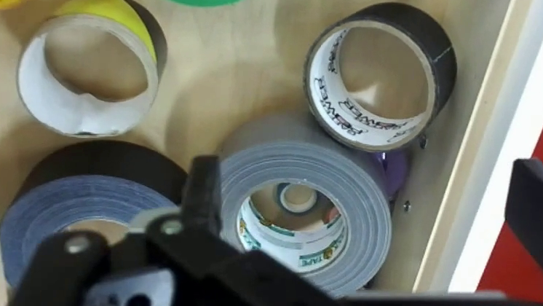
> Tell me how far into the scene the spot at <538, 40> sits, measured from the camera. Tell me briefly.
The spot at <538, 40> sits 28 cm from the camera.
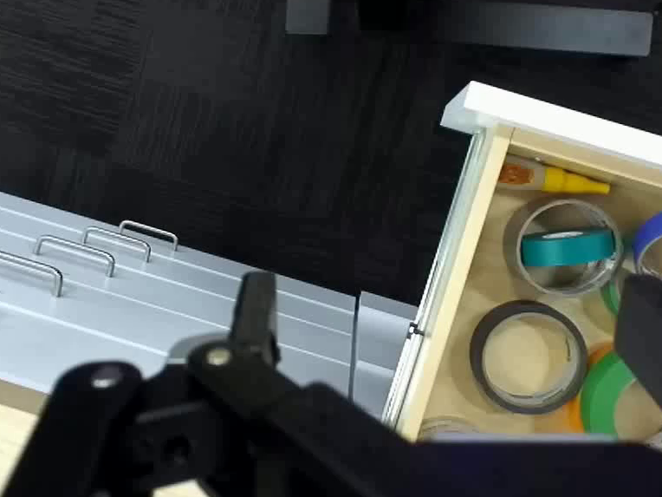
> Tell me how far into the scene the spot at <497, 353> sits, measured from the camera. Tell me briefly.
The spot at <497, 353> sits 56 cm from the camera.
